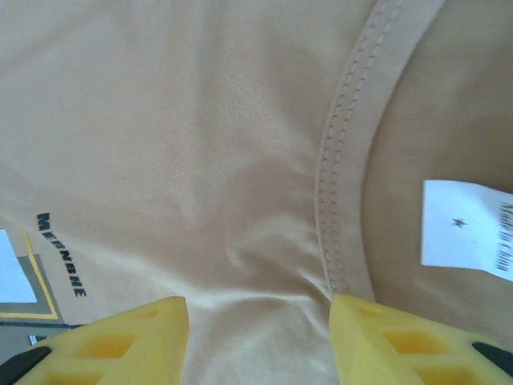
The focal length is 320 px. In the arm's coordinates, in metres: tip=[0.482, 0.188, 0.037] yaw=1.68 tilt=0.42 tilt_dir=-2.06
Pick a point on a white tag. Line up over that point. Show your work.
White tag: pixel (466, 229)
Going straight down, the gripper lands at: (278, 278)
Offset right in the image: about 0.055 m
Offset up in the image: about 0.024 m
Image right, in the arm's axes = (cos(yaw), sin(yaw)) = (cos(1.68), sin(1.68)) = (-0.109, 0.994)
Image up, in the arm's axes = (-sin(yaw), cos(yaw)) = (-0.994, -0.109)
Move = offset right * image right + offset up * image up = 0.055 * (-0.109, 0.994) + 0.024 * (-0.994, -0.109) = (-0.030, 0.052) m
Goal = tip + move = (0.482, 0.188) + (-0.030, 0.052) = (0.452, 0.240) m
Distance to move = sqrt((-0.030)^2 + 0.052^2) = 0.060 m
Already lined up (within 0.02 m)? 0.060 >= 0.02, so no
